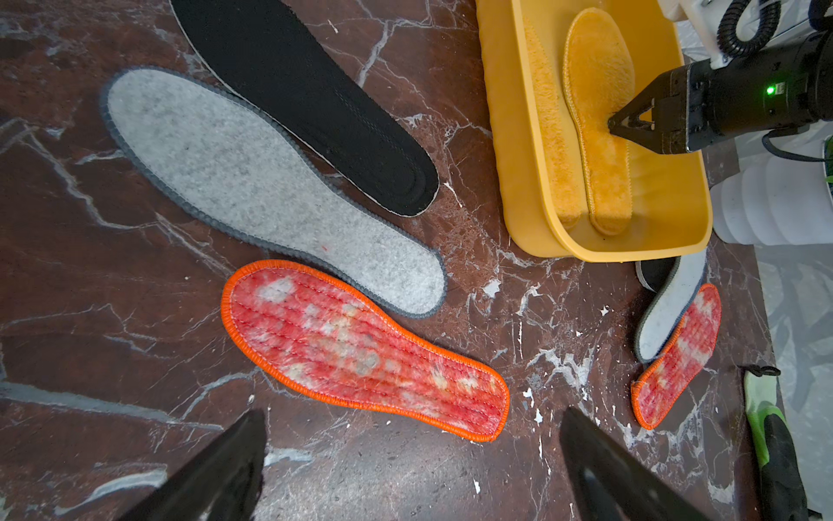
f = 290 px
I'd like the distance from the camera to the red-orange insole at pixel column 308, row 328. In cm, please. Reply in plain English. The red-orange insole at pixel column 308, row 328 sits 20.4 cm from the camera.
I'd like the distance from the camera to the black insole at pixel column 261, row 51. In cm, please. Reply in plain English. The black insole at pixel column 261, row 51 sits 21.5 cm from the camera.
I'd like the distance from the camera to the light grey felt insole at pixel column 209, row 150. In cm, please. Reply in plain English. The light grey felt insole at pixel column 209, row 150 sits 19.5 cm from the camera.
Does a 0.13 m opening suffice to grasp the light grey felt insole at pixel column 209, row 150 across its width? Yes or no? Yes.
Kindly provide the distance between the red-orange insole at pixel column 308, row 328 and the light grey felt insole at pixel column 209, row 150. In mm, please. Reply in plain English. Measured point to point, the red-orange insole at pixel column 308, row 328 and the light grey felt insole at pixel column 209, row 150 are 129 mm apart.
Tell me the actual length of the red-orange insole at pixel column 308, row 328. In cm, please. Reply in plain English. The physical length of the red-orange insole at pixel column 308, row 328 comes to roughly 23.7 cm.
